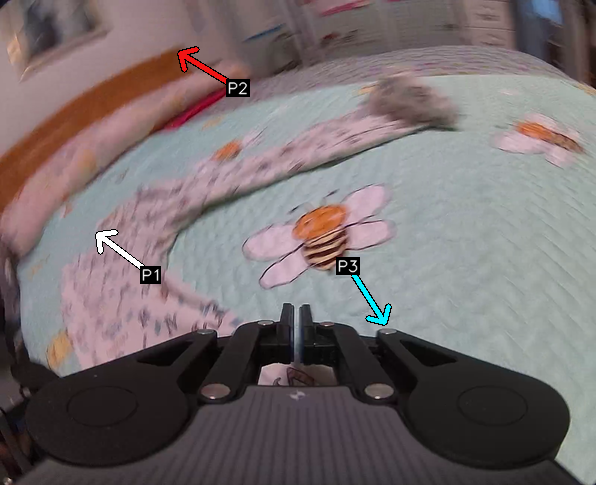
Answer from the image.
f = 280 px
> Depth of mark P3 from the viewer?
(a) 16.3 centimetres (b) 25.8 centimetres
a
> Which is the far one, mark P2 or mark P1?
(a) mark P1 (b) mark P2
b
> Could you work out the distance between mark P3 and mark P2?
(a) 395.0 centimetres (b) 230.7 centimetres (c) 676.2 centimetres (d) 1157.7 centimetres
b
